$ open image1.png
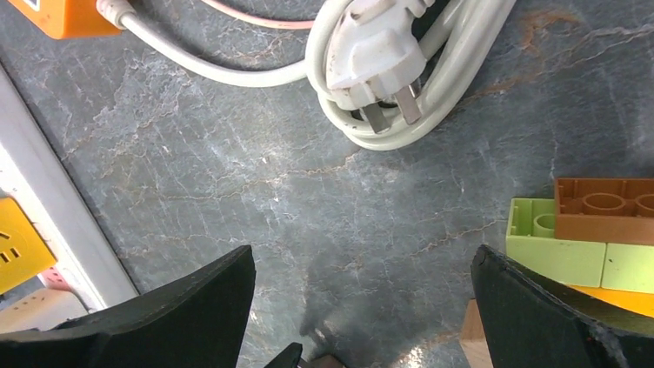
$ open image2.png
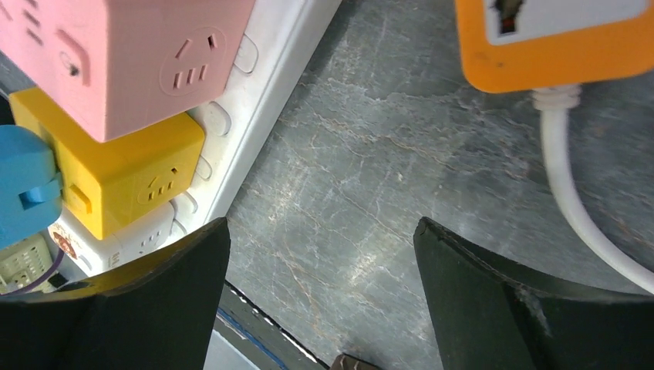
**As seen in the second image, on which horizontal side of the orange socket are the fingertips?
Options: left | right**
left

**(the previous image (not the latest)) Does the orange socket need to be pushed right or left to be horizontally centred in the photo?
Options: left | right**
right

